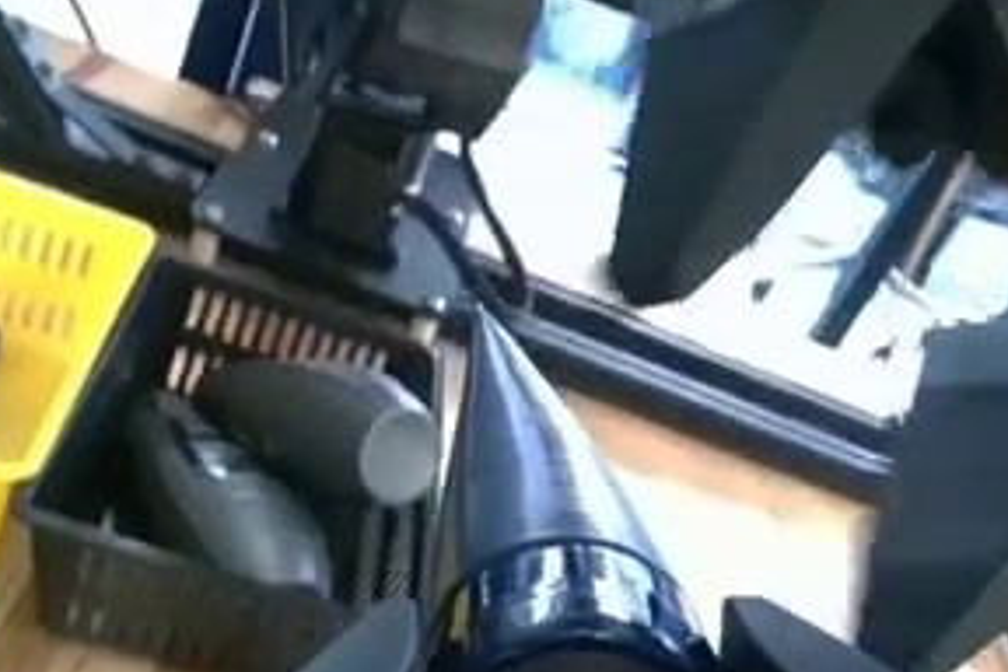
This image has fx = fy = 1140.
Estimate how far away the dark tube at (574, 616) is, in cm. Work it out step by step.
Physical size ≈ 2.2 cm
Endpoints: (447, 602), (698, 631)
Apparent size = √((698 - 447)² + (631 - 602)²) = 253 px
Distance from the camera = focal length · physical size / apparent size = 1140 · 2.2 / 253 = 9.9 cm
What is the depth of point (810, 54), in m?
0.103
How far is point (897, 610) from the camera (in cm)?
12.4
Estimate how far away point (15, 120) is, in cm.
50.9
